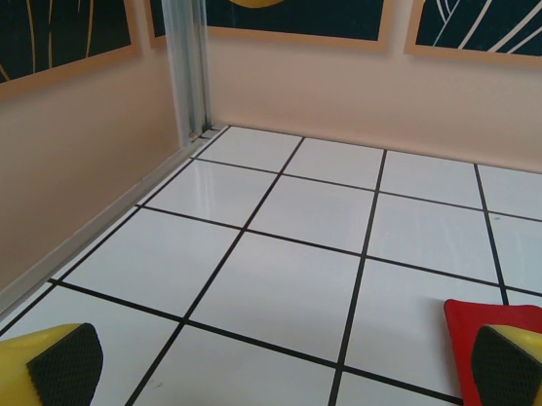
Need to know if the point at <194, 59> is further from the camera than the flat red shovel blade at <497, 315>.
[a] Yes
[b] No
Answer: a
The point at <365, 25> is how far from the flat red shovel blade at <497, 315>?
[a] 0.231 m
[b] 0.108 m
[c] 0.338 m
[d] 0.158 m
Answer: c
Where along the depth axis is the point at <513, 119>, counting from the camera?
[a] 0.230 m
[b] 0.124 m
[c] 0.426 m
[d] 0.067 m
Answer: c
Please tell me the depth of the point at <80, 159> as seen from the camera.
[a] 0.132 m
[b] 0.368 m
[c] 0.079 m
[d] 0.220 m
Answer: b
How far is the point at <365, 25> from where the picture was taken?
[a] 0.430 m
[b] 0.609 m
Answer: a
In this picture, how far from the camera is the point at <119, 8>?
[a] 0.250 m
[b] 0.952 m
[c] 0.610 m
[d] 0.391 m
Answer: d
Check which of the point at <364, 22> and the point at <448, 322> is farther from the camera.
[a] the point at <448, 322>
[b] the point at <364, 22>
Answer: b
